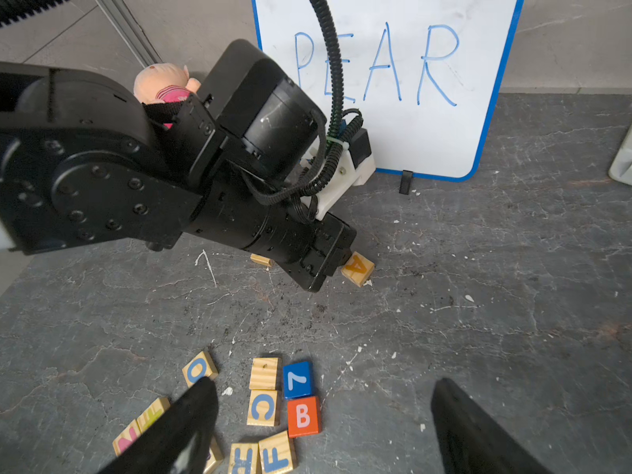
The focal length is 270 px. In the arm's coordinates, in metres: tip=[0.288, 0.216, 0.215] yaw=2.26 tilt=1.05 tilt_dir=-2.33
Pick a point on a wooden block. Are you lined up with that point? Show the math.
Wooden block: pixel (277, 446)
Where the gripper would land, going straight down: (371, 411)
Error right in the picture ≈ -0.090 m
Error up in the picture ≈ -0.028 m
Picture right, in the arm's axes = (cos(yaw), sin(yaw)) = (cos(2.26), sin(2.26)) = (-0.636, 0.772)
Picture up, in the arm's axes = (-sin(yaw), cos(yaw)) = (-0.772, -0.636)
Move = error right × picture right + error up × picture up = -0.090 × (-0.636, 0.772) + (-0.028) × (-0.772, -0.636) = (0.079, -0.052) m
Goal = tip + move = (0.288, 0.216) + (0.079, -0.052) = (0.367, 0.164) m
Length of the move = √(0.079² + (-0.052)²) = 0.095 m
Lined up (within 0.02 m)? 0.095 ≥ 0.02, so no
